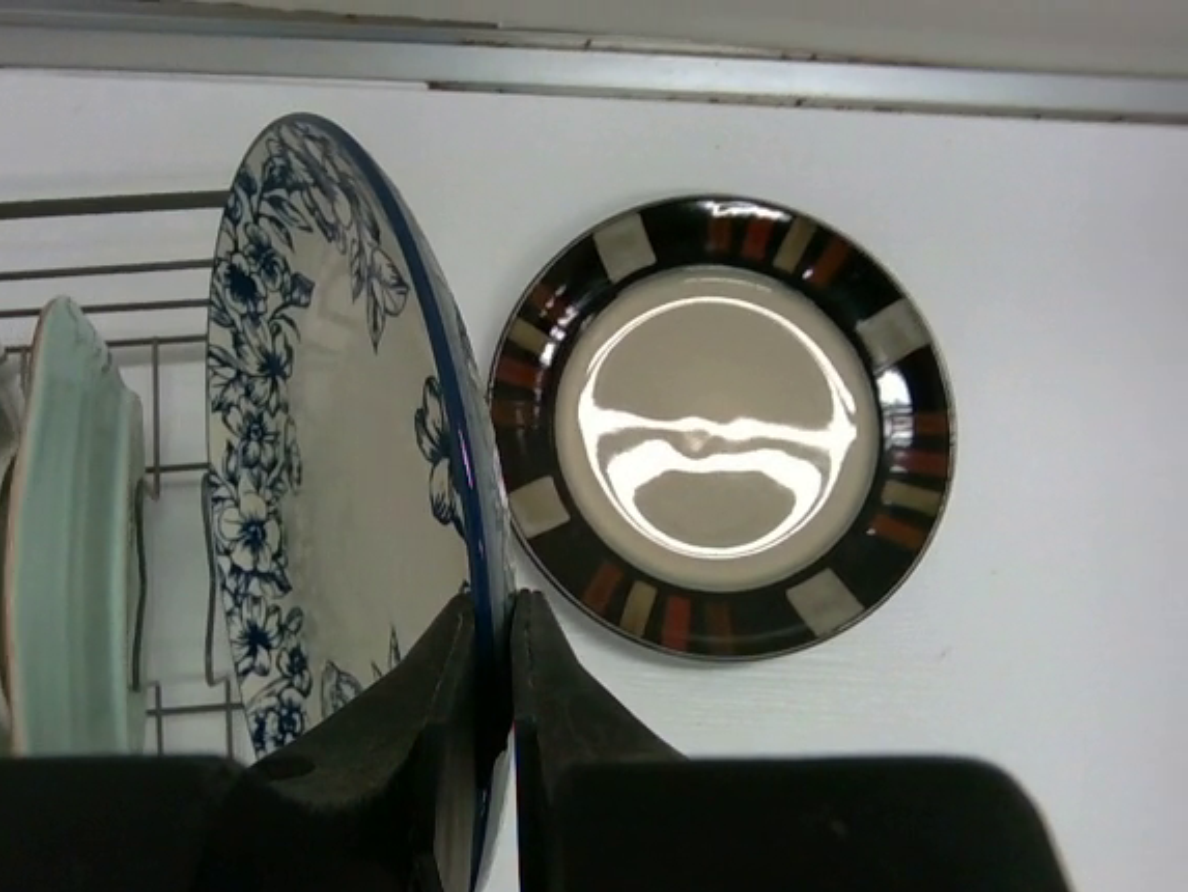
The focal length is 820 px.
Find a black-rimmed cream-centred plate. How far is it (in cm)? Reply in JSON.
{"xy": [724, 415], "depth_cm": 41.1}
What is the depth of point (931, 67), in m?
0.46
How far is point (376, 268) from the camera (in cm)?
19.1
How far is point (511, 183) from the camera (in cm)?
43.0
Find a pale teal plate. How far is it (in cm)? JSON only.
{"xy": [75, 492], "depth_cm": 22.0}
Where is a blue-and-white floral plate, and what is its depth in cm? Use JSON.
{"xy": [355, 478], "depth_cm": 22.2}
